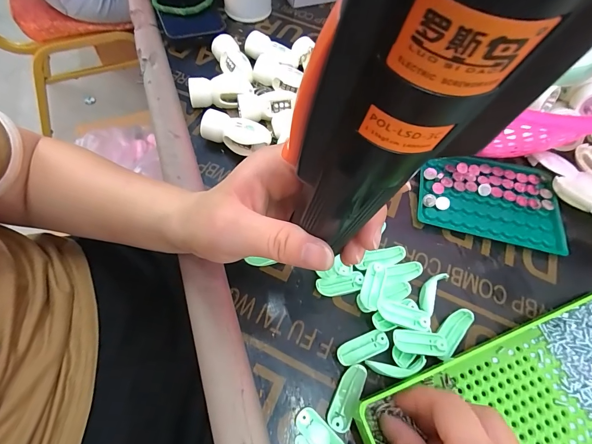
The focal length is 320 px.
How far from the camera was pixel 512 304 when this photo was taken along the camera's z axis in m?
0.27

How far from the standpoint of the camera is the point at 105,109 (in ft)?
4.24

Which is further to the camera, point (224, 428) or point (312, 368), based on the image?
point (312, 368)

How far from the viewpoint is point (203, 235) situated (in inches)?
6.38

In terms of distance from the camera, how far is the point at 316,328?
0.24 m

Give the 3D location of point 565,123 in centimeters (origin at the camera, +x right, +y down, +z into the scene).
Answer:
(19.9, -7.3, 23.9)

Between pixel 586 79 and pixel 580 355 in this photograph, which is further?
pixel 586 79

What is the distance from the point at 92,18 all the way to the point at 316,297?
101.7 cm

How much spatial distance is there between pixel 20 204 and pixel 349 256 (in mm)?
297

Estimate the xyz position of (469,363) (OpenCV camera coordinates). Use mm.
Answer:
(120, 98, 228)

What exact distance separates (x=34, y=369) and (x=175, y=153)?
8.04 inches

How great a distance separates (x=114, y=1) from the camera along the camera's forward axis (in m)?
0.82

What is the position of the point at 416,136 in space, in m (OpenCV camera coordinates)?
(0.028, -0.020, 0.073)

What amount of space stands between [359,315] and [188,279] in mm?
135

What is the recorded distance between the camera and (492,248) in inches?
11.27

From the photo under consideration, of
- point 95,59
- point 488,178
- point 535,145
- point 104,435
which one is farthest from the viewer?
point 95,59

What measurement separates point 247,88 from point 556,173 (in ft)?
1.04

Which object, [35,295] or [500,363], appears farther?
[35,295]

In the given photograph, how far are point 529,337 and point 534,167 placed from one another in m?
0.18

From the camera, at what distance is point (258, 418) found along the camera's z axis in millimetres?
208

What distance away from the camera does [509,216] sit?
30.1 centimetres

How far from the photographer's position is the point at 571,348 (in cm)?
23.3

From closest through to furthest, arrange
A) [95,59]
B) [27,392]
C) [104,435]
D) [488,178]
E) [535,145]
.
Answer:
[27,392]
[104,435]
[535,145]
[488,178]
[95,59]
